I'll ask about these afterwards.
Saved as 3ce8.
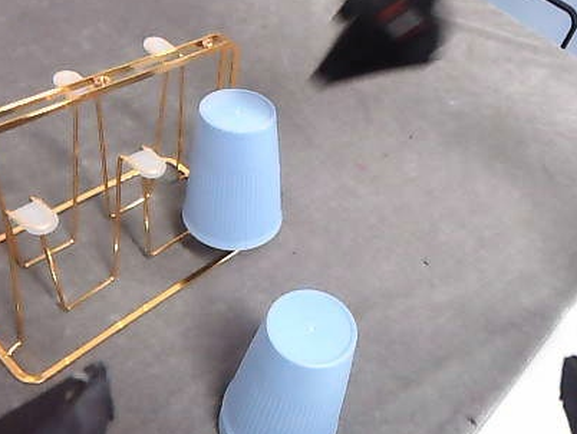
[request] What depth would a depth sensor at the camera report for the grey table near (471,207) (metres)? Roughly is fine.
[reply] 0.70
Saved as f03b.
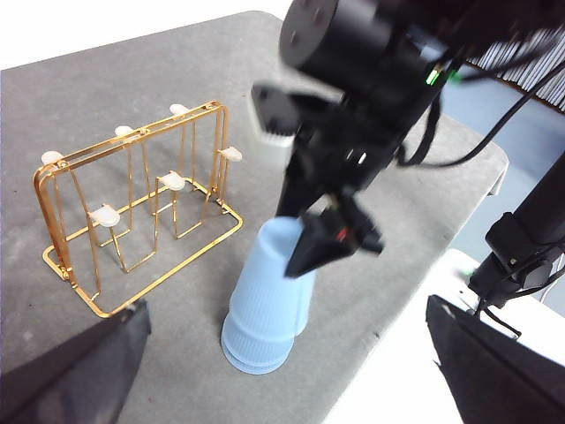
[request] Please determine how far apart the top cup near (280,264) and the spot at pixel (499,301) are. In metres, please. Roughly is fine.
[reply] 0.41
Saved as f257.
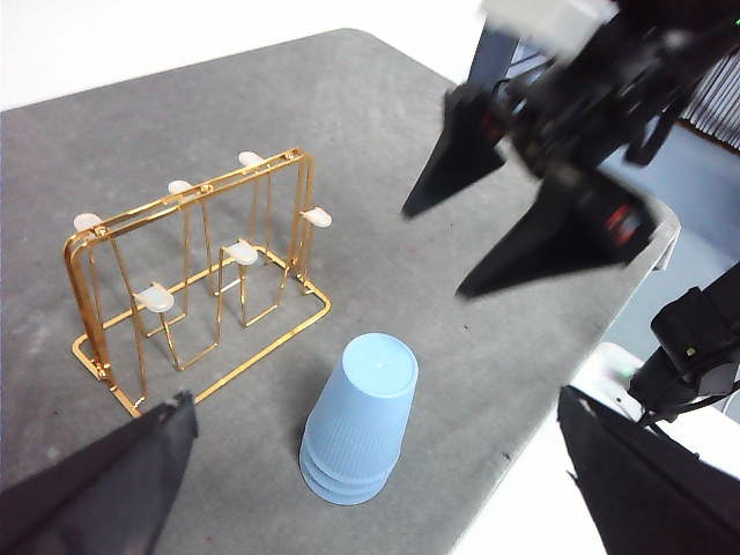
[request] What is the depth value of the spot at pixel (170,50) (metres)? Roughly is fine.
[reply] 0.88
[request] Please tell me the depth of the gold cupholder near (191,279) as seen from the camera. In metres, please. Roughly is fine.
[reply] 0.60
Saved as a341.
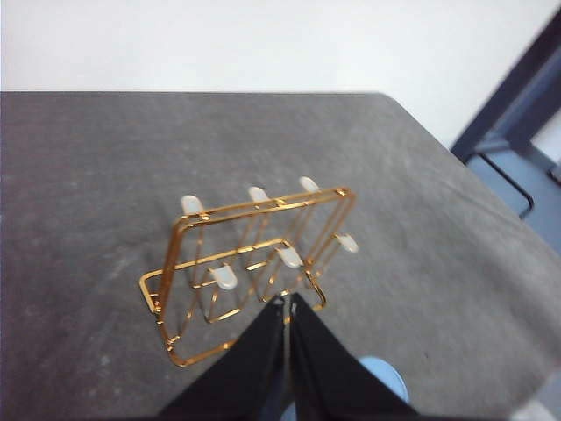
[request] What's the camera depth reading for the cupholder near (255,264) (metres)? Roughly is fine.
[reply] 0.59
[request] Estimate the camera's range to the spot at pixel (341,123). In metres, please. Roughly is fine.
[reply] 0.98
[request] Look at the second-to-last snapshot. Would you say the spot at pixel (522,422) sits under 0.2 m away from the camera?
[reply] no
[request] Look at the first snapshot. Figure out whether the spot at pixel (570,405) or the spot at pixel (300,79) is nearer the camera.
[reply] spot at pixel (570,405)
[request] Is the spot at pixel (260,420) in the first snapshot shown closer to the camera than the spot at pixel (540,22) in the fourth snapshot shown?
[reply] yes
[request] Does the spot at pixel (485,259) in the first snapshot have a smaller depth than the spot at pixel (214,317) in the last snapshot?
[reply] no
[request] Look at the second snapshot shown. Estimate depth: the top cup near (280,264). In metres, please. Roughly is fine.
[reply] 0.34
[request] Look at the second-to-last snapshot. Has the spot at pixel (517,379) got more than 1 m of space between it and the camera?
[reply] no
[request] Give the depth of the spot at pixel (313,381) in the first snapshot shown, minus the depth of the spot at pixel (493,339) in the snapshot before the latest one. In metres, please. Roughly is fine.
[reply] -0.25
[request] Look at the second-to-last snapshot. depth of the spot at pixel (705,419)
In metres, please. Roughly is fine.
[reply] 0.62
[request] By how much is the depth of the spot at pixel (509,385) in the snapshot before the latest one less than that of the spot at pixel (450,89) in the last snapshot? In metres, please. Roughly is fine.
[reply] 0.79
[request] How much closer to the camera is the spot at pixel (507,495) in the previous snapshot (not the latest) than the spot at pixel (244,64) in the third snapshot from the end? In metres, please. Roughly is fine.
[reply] 0.44
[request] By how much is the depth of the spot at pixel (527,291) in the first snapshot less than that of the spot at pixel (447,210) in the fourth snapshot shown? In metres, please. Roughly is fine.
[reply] 0.25
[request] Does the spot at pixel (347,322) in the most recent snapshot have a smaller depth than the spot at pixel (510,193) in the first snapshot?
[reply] yes
